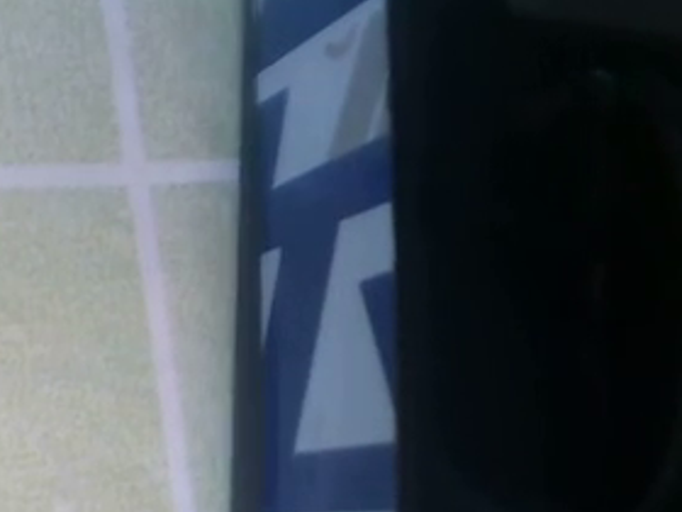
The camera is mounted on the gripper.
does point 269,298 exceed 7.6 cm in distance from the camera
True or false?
True.
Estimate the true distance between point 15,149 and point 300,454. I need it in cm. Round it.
5 cm.
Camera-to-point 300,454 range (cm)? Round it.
17 cm.
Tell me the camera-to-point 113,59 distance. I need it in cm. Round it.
18 cm.
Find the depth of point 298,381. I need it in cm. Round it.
17 cm.
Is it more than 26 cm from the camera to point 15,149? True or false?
False.
